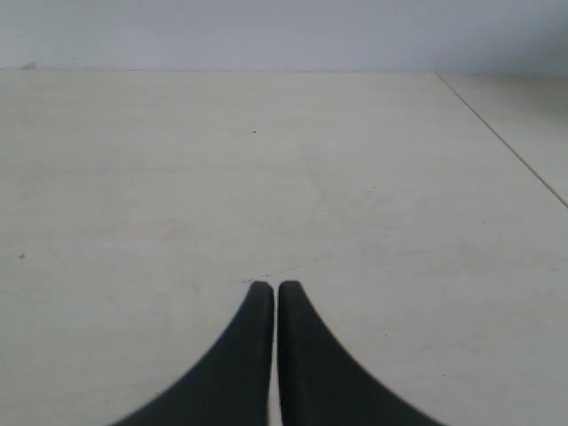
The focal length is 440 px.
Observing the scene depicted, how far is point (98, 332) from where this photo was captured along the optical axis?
11.16 inches

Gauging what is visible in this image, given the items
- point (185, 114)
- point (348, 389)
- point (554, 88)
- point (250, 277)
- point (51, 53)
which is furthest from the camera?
point (554, 88)

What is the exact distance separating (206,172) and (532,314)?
299mm

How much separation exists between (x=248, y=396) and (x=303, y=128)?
0.460 m

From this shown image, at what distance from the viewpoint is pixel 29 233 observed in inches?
13.76

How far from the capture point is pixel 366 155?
47.2cm

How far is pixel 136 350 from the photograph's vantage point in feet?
0.902

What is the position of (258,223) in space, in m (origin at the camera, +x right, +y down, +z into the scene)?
(-0.021, 0.025, 0.375)

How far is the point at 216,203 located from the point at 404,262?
169mm

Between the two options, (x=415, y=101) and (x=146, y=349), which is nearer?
(x=146, y=349)

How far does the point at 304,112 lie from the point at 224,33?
6.35 inches

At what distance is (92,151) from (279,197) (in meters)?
0.199

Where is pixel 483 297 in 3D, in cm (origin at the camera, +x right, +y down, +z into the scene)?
(14.8, 7.7, 32.5)

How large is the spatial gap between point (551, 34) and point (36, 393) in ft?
2.468

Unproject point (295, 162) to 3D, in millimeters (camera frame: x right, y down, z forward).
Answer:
(14, -32, 452)

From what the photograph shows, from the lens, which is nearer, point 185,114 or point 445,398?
point 445,398

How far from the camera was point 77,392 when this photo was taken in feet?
0.827

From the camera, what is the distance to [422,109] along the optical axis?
57.1cm

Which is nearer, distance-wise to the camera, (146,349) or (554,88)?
(146,349)

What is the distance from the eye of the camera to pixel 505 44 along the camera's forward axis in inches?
25.62

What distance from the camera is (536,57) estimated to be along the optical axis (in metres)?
0.670

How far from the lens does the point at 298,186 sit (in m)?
0.419

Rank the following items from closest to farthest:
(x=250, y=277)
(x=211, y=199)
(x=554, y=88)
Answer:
(x=250, y=277), (x=211, y=199), (x=554, y=88)
